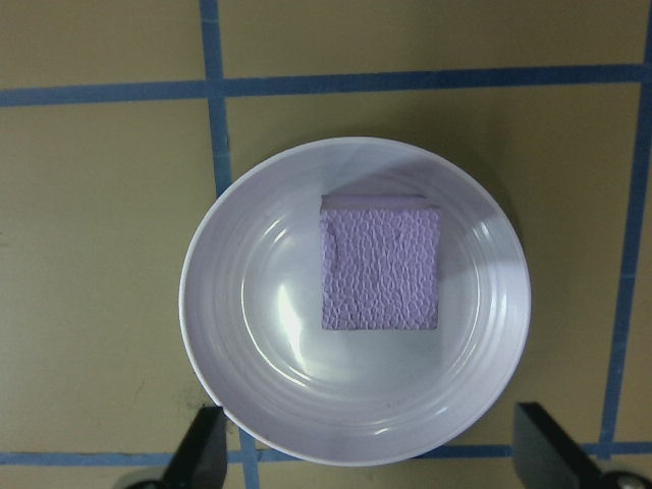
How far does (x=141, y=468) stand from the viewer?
0.324 meters

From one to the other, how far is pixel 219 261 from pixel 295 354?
0.077 metres

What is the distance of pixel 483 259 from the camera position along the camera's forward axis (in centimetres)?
27.4

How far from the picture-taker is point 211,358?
28.1 cm

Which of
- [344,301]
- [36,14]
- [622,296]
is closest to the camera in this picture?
[344,301]

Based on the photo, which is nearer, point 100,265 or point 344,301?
point 344,301

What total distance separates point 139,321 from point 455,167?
214 millimetres

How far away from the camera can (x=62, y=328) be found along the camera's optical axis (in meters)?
0.300

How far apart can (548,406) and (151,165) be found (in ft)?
0.957

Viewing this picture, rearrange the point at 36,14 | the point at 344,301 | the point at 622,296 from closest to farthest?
the point at 344,301 → the point at 36,14 → the point at 622,296

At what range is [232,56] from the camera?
25.9 centimetres

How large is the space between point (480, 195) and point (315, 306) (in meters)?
0.117

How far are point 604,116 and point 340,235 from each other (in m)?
0.169

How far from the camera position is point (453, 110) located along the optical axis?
26.3 centimetres

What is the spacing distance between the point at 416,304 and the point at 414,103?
0.375 ft

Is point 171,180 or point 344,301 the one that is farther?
point 171,180

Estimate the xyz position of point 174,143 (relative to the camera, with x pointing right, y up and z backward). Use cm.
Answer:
(-9.0, 5.7, -27.1)

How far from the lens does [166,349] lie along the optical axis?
0.993ft

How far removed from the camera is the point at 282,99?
0.264m

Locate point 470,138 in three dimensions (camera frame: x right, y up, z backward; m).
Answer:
(0.078, 0.059, -0.267)

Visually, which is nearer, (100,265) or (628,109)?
(628,109)

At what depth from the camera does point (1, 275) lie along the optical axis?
0.959 feet

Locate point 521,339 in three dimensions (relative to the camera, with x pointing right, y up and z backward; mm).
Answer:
(108, -56, -268)
